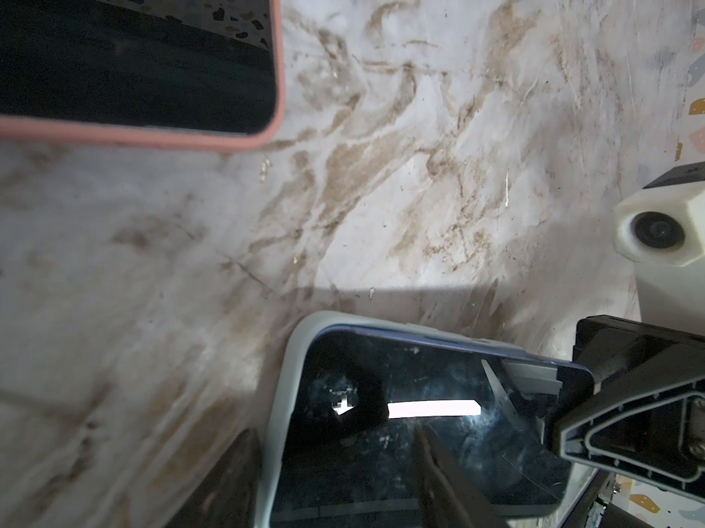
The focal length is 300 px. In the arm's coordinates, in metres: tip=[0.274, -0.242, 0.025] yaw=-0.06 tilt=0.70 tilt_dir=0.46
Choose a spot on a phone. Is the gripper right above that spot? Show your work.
Phone: at (126, 72)
Going straight down, the gripper lands at: (326, 442)
Error right in the picture ≈ -0.046 m
Error up in the picture ≈ 0.094 m
Picture right, in the arm's axes = (cos(yaw), sin(yaw)) = (cos(-0.06), sin(-0.06)) = (0.998, -0.060)
Picture up, in the arm's axes = (-sin(yaw), cos(yaw)) = (0.060, 0.998)
Move = error right × picture right + error up × picture up = -0.046 × (0.998, -0.060) + 0.094 × (0.060, 0.998) = (-0.040, 0.097) m
Goal = tip + move = (0.274, -0.242) + (-0.040, 0.097) = (0.234, -0.145) m
Length of the move = √((-0.040)² + 0.097²) = 0.105 m
Lined up (within 0.02 m)? 0.105 ≥ 0.02, so no
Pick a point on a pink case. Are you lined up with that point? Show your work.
Pink case: at (35, 129)
Going straight down, the gripper lands at: (326, 442)
Error right in the picture ≈ -0.060 m
Error up in the picture ≈ 0.082 m
Picture right, in the arm's axes = (cos(yaw), sin(yaw)) = (cos(-0.06), sin(-0.06)) = (0.998, -0.060)
Picture up, in the arm's axes = (-sin(yaw), cos(yaw)) = (0.060, 0.998)
Move = error right × picture right + error up × picture up = -0.060 × (0.998, -0.060) + 0.082 × (0.060, 0.998) = (-0.055, 0.085) m
Goal = tip + move = (0.274, -0.242) + (-0.055, 0.085) = (0.219, -0.157) m
Length of the move = √((-0.055)² + 0.085²) = 0.101 m
Lined up (within 0.02 m)? 0.101 ≥ 0.02, so no
